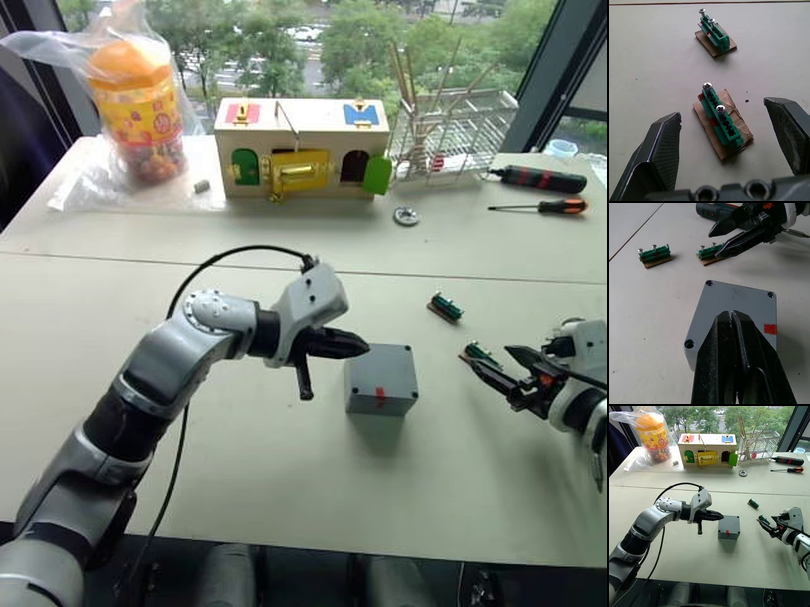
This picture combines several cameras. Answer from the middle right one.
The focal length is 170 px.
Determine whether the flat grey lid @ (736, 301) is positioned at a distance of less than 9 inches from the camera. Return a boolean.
true
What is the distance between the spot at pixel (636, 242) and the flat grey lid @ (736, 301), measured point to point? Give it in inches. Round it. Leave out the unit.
9
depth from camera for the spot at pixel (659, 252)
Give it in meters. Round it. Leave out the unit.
0.26
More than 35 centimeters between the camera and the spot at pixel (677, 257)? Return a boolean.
false
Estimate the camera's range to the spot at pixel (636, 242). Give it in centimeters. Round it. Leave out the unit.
30
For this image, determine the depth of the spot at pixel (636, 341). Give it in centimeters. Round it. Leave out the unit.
19
